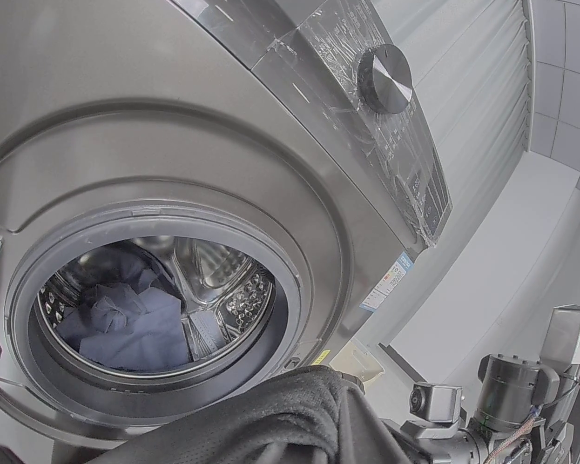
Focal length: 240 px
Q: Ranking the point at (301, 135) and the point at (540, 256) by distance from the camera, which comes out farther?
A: the point at (540, 256)
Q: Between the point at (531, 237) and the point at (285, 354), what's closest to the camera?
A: the point at (285, 354)
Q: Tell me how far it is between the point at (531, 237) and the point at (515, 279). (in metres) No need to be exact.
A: 0.5 metres
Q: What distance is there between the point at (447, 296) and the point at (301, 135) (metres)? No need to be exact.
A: 2.5 metres
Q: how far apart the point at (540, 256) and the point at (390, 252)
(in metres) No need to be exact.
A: 2.7 metres
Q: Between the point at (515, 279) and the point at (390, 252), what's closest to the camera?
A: the point at (390, 252)
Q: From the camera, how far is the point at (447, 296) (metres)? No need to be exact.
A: 2.0 metres
